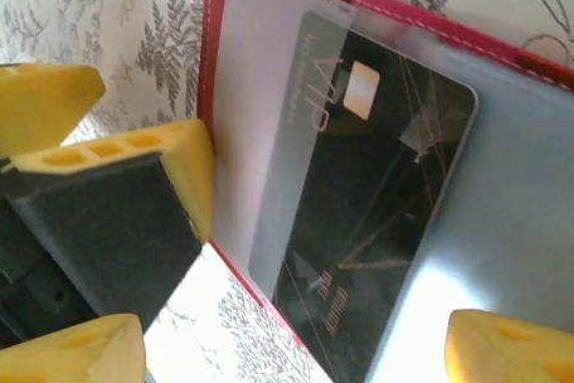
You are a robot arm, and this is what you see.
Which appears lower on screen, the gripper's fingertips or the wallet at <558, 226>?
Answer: the gripper's fingertips
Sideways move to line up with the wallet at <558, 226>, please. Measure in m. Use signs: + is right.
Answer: 0.046
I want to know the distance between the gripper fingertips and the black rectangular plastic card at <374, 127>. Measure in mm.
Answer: 48
